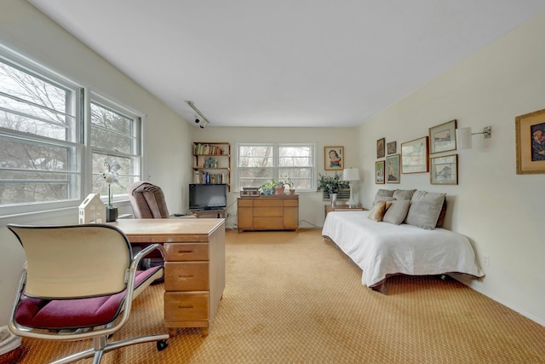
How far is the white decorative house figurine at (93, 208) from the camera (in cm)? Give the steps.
Edge pixels: (92, 193), (92, 223)
True size ≈ 24.3 cm
Size in the image = 223 − 193 = 30 px
Focal length ≈ 220 px
Distance from the camera = focal length × true size / size in the image = 220 × 24.3 / 30 = 178.2 cm
